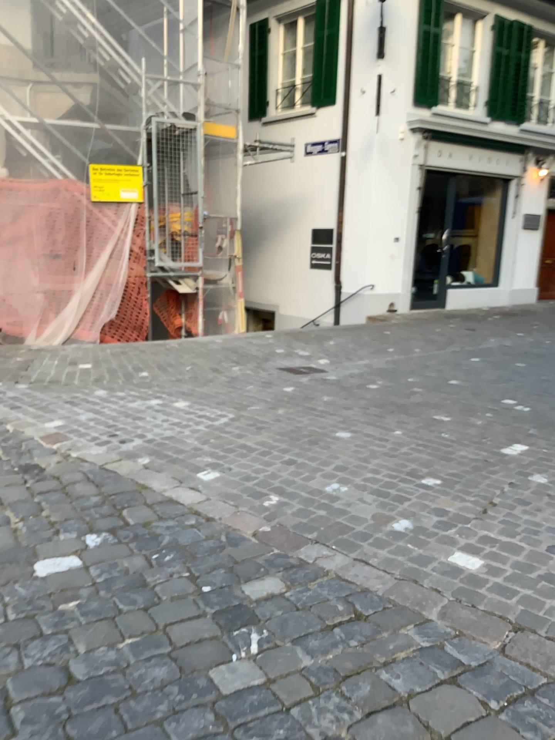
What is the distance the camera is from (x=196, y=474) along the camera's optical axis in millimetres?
3299

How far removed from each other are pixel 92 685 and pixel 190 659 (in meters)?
0.28

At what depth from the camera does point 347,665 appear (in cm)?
181

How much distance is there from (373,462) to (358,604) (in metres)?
1.40

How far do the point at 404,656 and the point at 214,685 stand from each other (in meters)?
0.58

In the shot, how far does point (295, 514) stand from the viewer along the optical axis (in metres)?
2.84

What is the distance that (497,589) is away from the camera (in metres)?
2.22

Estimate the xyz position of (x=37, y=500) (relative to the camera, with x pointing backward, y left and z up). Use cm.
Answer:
(-290, 112, -65)

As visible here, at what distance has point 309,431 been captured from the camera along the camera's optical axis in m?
4.07

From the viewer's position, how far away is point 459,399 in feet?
16.2

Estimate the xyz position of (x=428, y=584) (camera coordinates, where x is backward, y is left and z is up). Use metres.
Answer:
(-2.26, -0.55, -0.81)

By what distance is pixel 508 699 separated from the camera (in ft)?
5.57

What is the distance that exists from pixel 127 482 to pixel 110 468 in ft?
0.76

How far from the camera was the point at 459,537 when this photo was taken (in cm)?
260

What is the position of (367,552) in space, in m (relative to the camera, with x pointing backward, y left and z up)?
(-2.50, -0.37, -0.77)

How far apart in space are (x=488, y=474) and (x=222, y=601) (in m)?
1.77

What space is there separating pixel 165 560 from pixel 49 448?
1.53 m

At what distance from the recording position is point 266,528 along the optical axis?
2695mm
